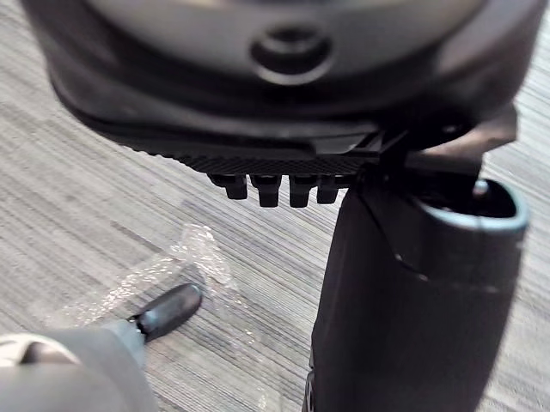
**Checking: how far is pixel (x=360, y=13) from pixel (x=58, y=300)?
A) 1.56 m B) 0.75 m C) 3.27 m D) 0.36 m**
B) 0.75 m

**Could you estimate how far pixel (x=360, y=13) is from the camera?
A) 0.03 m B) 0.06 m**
A) 0.03 m

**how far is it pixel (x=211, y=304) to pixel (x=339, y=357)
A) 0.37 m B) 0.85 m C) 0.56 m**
C) 0.56 m

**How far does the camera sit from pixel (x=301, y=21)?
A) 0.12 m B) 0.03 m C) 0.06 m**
B) 0.03 m

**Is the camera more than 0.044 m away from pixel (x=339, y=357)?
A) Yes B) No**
A) Yes

